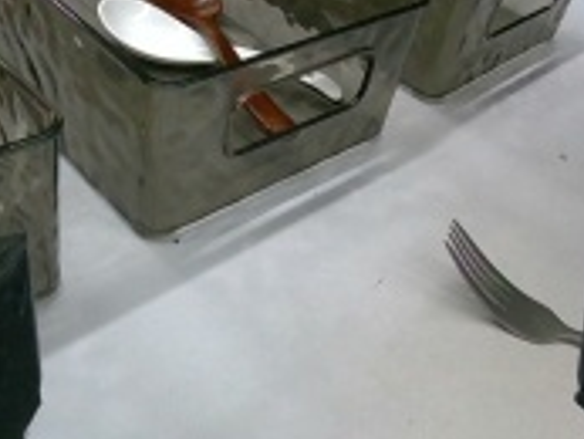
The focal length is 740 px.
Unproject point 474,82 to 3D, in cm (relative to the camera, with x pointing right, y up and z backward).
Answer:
(10.7, 8.1, -44.1)

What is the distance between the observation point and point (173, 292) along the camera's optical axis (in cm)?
28.1

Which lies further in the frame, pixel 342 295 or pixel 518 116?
pixel 518 116

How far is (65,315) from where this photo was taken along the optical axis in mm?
263

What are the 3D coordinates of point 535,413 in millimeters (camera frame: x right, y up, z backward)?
(88, -71, -270)

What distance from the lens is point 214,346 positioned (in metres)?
0.266

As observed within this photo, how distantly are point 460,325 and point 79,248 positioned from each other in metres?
0.155

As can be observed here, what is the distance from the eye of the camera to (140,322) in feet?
0.876

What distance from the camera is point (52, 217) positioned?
245 millimetres

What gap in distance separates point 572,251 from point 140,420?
213mm

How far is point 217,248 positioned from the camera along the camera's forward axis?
0.302 metres

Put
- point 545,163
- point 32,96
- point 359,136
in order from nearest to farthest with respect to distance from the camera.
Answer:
point 32,96, point 359,136, point 545,163

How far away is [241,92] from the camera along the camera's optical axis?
0.904ft

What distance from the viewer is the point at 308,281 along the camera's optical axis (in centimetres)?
29.8

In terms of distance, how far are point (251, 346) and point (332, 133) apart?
0.120 m

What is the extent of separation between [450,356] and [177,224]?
12.0 cm

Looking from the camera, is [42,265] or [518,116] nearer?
[42,265]

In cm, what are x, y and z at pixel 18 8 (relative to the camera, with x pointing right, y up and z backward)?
(-11.5, 8.9, -30.2)

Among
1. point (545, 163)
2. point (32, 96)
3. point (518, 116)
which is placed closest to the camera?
point (32, 96)

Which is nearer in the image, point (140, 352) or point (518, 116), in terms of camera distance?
point (140, 352)

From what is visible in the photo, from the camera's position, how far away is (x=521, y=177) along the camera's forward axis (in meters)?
0.379

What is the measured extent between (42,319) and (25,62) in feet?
0.401
